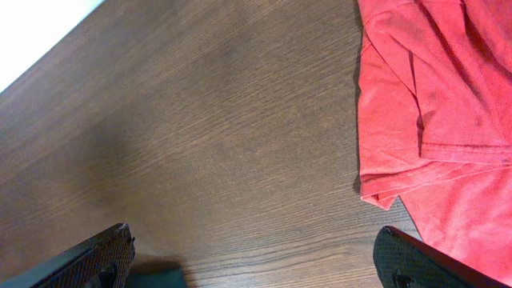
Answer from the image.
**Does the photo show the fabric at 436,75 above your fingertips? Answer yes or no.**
yes

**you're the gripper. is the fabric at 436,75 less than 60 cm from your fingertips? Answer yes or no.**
yes

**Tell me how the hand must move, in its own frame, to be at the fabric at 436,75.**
16.0 cm to the right, 3.1 cm up and 16.1 cm forward

